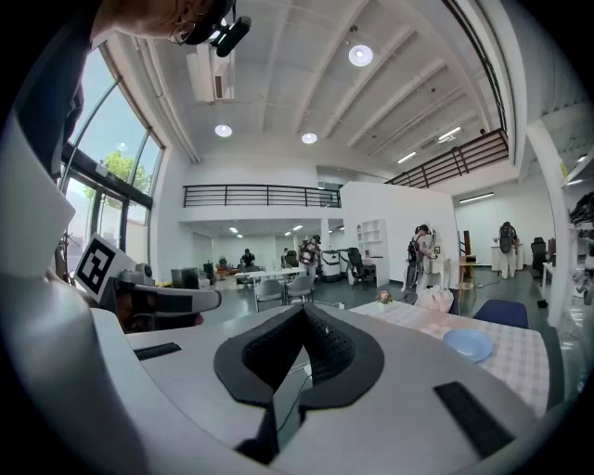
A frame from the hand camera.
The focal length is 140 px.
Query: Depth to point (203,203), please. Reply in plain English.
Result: About 4.30 metres from the camera.
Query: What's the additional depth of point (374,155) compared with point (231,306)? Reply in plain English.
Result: 3.76 metres more distance.
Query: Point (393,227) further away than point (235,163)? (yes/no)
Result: no
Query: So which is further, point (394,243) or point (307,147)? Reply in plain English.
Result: Point (307,147) sits farther back.
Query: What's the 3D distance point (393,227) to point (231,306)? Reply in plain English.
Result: It comes to 4.53 metres.
